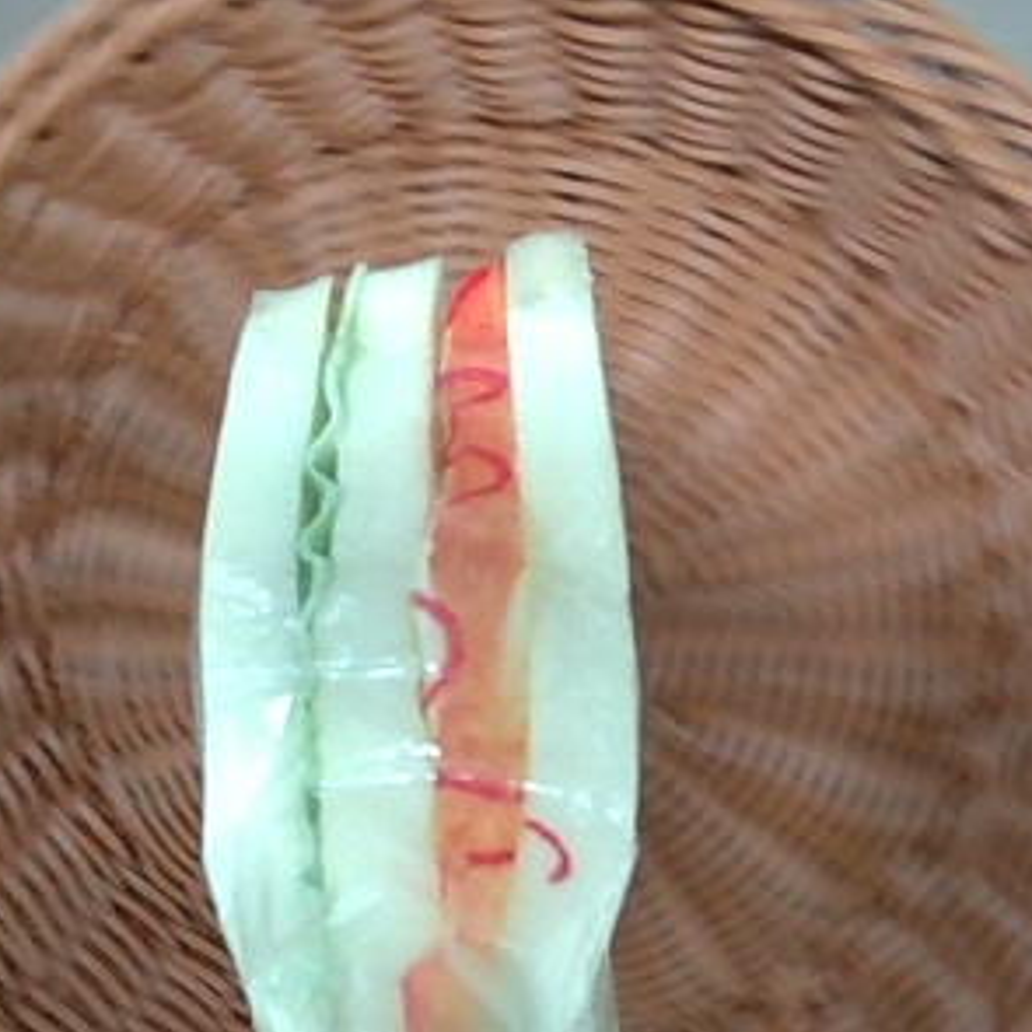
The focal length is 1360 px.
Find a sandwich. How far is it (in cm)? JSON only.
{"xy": [425, 750], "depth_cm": 14.0}
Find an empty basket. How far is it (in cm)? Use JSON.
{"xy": [928, 652], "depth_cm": 30.0}
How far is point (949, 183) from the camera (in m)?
0.25
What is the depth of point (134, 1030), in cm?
31.8
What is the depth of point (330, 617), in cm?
14.9
